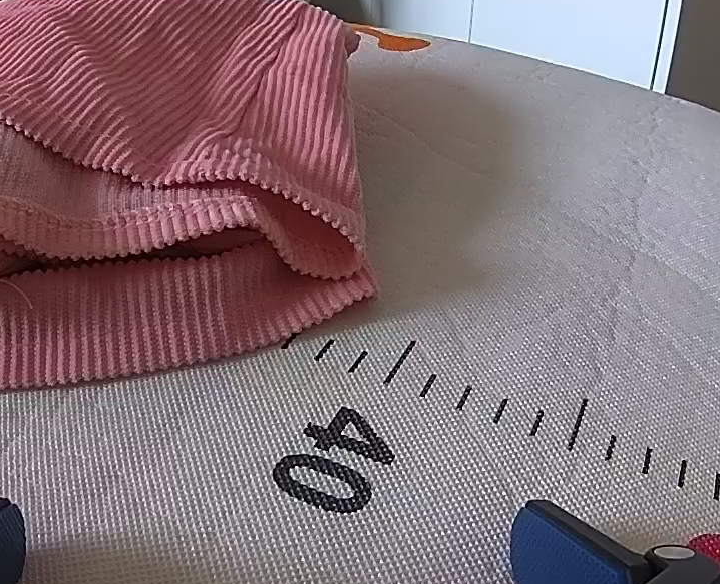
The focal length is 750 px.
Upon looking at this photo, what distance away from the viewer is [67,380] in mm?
174

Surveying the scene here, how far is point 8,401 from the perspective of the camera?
16.9 cm

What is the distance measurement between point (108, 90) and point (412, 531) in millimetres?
153

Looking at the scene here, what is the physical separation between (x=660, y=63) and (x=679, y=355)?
21.71 inches

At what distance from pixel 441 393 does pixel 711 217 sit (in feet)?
0.486

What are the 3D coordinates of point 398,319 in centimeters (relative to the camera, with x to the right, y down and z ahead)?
(1.1, 0.7, 20.6)

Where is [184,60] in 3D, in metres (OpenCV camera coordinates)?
(-0.058, -0.080, 0.242)

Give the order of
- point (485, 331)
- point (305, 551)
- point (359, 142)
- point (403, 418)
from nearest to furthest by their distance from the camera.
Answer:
point (305, 551) → point (403, 418) → point (485, 331) → point (359, 142)

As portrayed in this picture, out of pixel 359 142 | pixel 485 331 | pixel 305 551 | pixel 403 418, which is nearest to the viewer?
pixel 305 551

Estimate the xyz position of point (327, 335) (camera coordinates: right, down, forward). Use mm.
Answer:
(-9, 11, 199)

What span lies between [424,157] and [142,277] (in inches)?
5.35

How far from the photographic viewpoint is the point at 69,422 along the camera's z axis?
166 mm

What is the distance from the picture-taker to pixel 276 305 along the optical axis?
7.72 inches

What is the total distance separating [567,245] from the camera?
241mm

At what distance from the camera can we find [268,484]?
15.6cm

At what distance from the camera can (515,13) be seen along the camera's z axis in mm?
873

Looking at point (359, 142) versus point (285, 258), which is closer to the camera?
point (285, 258)

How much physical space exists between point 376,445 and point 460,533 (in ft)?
0.098

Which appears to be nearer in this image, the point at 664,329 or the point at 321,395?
the point at 321,395

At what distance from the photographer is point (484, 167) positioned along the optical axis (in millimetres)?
281

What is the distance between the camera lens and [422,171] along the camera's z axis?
10.88 inches

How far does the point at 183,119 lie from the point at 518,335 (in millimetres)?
120

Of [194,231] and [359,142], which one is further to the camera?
[359,142]
